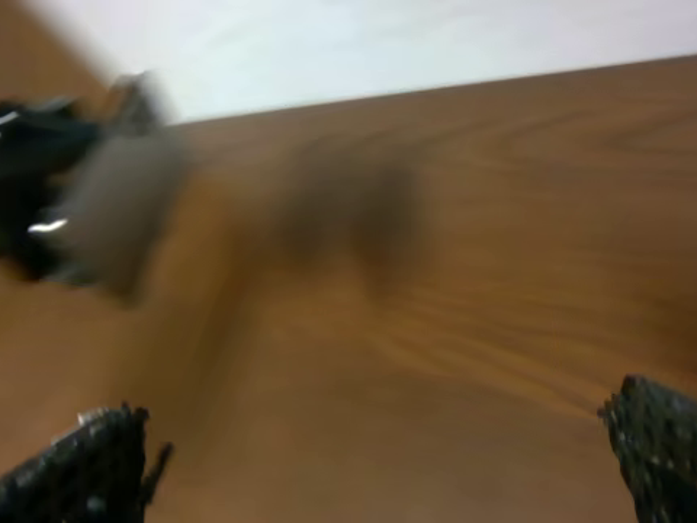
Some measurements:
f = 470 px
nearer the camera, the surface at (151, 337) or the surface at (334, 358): The surface at (334, 358)
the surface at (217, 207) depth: 68 centimeters
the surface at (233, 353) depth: 49 centimeters
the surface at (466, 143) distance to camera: 50 centimeters
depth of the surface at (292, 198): 60 centimeters
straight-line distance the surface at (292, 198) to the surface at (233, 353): 21 centimeters
